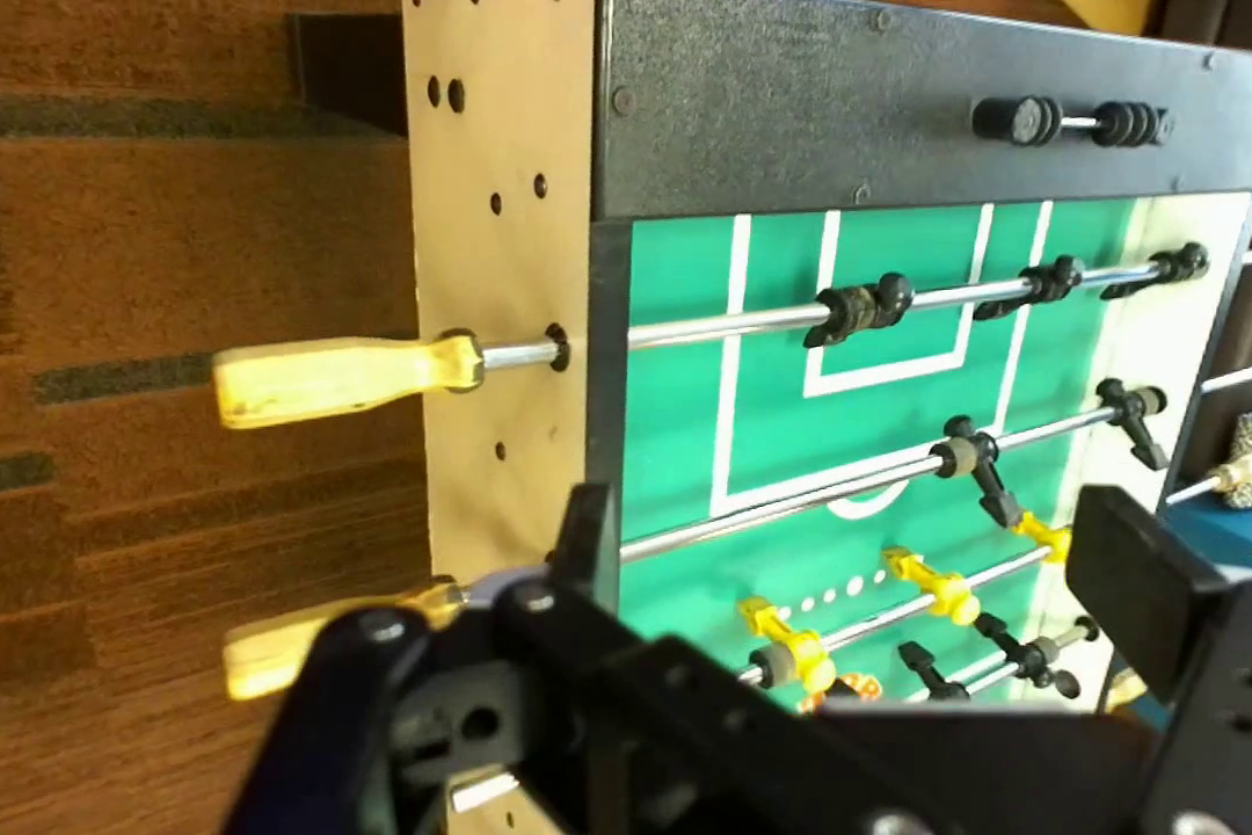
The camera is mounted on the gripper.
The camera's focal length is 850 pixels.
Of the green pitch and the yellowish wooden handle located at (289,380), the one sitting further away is the green pitch.
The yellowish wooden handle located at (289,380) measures 37 millimetres across.
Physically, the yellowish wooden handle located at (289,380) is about 125 millimetres in length.
